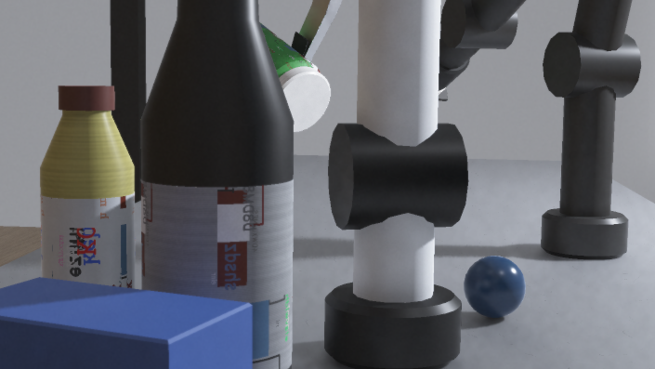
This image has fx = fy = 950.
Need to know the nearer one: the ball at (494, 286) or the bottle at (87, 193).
The bottle sits closer.
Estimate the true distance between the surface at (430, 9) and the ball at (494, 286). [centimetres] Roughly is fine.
That's roughly 19 cm.
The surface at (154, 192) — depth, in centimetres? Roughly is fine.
The camera is 36 cm from the surface at (154, 192).
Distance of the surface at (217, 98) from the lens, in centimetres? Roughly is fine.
It's about 35 cm away.
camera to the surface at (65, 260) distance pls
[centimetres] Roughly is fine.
The surface at (65, 260) sits about 51 cm away.
